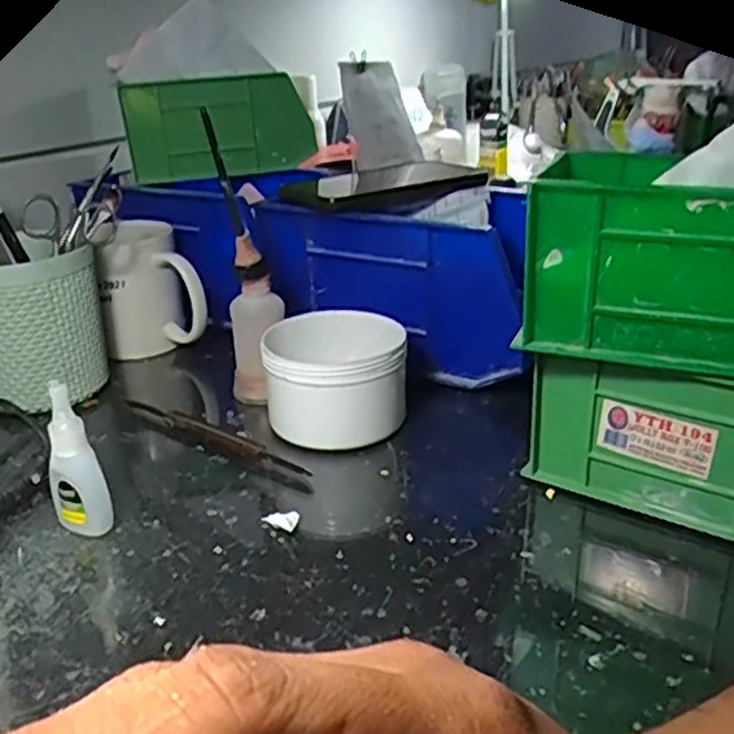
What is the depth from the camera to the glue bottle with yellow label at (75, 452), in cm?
39.3
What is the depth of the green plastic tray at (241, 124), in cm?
66.3
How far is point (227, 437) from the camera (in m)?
0.484
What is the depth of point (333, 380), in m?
0.464
